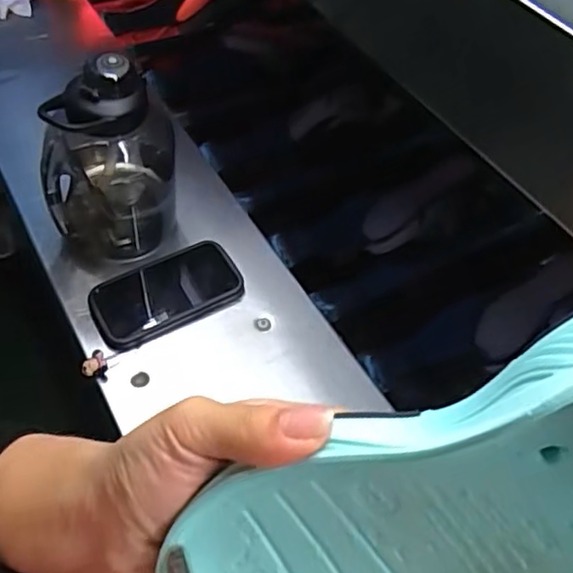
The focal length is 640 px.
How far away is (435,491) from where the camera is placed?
0.197m

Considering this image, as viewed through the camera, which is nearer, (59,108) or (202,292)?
(59,108)

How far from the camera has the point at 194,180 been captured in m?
0.799

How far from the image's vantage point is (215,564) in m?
0.232

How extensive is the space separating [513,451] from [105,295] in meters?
0.562

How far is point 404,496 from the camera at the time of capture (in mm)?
204

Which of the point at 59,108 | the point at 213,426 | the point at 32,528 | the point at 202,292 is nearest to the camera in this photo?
the point at 213,426

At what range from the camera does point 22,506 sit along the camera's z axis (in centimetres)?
25.4

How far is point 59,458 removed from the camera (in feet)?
0.837

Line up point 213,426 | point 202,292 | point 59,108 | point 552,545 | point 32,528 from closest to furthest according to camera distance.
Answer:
point 552,545
point 213,426
point 32,528
point 59,108
point 202,292

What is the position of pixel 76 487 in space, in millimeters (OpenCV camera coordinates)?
(-79, 74, 244)

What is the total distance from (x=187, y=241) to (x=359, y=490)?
542mm

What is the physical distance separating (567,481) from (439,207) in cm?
63.1

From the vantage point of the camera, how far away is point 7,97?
2.792 ft

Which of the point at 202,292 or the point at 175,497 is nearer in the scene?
the point at 175,497

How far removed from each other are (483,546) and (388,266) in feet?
1.976

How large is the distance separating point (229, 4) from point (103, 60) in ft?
1.949

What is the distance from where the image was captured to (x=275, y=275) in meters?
0.728

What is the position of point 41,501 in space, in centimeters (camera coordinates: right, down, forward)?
(-9.4, 8.1, 25.0)

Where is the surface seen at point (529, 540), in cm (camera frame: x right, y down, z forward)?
(6.8, 7.0, 19.2)

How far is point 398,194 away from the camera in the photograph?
32.22 inches

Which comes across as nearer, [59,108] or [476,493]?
[476,493]

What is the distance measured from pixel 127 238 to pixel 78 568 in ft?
1.586
